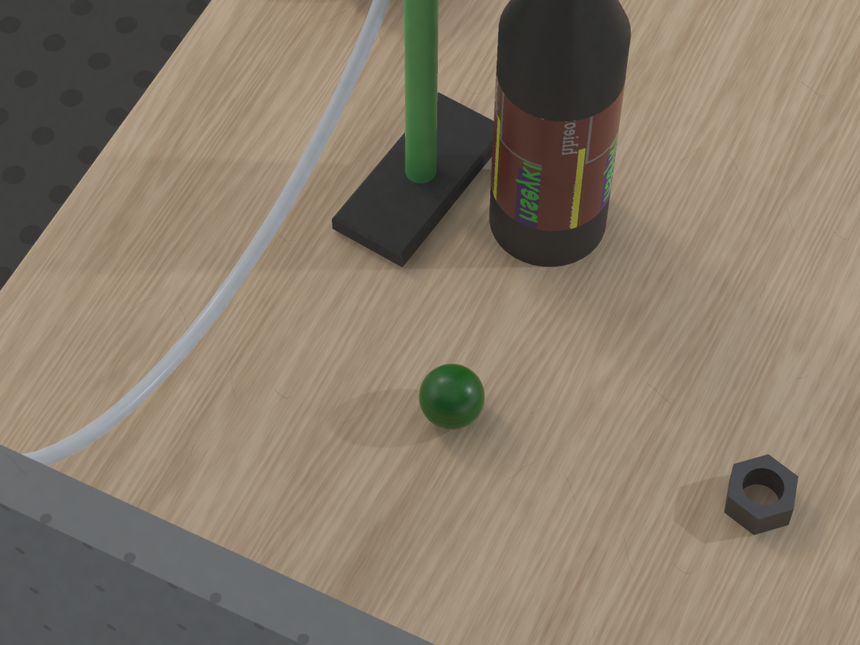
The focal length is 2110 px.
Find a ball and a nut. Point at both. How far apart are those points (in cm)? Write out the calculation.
Ball: pixel (451, 396), depth: about 125.0 cm
Nut: pixel (769, 478), depth: about 125.2 cm
Offset across the image: about 19.4 cm
Depth offset = 125.2 - 125.0 = 0.2 cm
Total distance = sqrt(offset across the image^2 + depth offset^2) = sqrt(19.4^2 + 0.2^2) = 19.4 cm
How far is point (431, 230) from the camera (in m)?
1.355
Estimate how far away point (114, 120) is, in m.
2.345
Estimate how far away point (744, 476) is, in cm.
124.1
